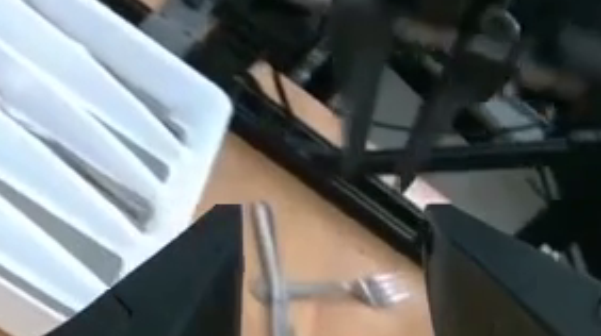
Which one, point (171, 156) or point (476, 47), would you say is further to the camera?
point (171, 156)

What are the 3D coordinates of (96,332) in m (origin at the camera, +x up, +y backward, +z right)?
(-0.016, -0.066, -0.019)

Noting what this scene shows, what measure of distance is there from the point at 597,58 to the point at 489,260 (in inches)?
10.86

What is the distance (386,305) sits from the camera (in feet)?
2.12

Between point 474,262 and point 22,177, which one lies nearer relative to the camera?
point 474,262

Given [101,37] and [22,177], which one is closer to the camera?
[22,177]

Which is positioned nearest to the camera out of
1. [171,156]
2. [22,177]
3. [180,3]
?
[22,177]

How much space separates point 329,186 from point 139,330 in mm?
627

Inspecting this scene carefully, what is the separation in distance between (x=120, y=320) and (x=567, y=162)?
635 mm

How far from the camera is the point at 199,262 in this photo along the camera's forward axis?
0.08 metres

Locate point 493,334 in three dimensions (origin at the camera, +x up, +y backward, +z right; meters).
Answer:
(-0.020, -0.084, 0.023)

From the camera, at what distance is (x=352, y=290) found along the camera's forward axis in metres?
0.62

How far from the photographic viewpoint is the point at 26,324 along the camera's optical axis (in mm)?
365

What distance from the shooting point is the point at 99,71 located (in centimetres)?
53.8

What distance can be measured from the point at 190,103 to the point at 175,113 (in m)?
0.02

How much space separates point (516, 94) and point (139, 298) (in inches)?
12.77

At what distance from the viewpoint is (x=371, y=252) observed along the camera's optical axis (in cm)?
68.8

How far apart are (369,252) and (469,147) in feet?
0.46

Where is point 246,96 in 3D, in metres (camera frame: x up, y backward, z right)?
(0.073, -0.697, -0.056)

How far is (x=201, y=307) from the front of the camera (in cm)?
7.3

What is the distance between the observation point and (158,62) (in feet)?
1.93

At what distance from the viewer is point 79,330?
2.61 inches

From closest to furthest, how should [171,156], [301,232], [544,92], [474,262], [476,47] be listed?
[474,262], [476,47], [544,92], [171,156], [301,232]
